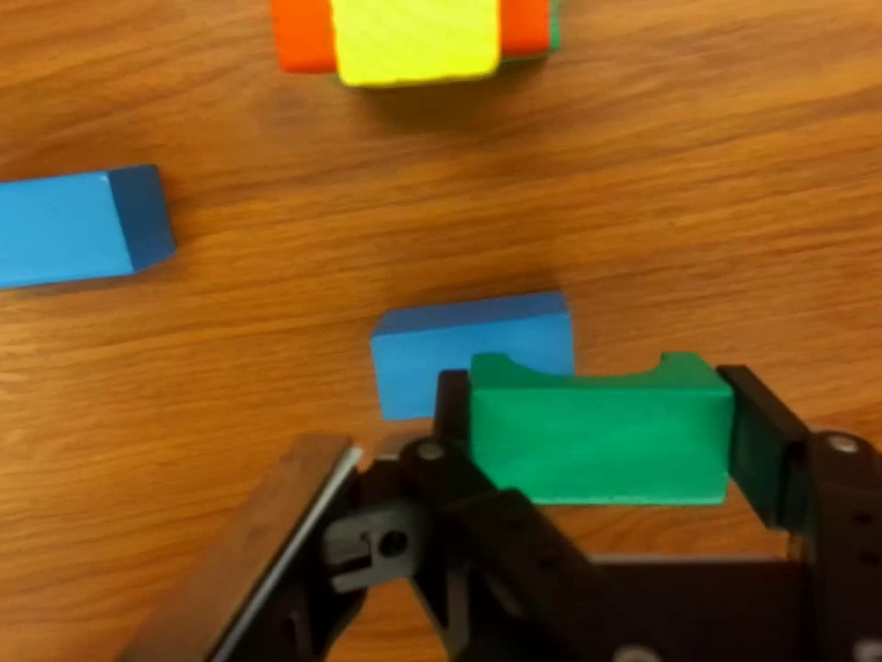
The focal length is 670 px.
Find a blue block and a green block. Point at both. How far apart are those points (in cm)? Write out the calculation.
Blue block: pixel (74, 226), depth ≈ 19.5 cm
Green block: pixel (584, 439), depth ≈ 16.0 cm
Offset across the image ≈ 15.3 cm
Depth offset = 19.5 - 16.0 = 3.5 cm
Total distance = √(offset across the image² + depth offset²) = √(15.3² + 3.5²) = 15.7 cm
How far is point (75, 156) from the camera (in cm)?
22.0
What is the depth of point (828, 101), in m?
0.212
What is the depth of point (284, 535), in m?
0.097
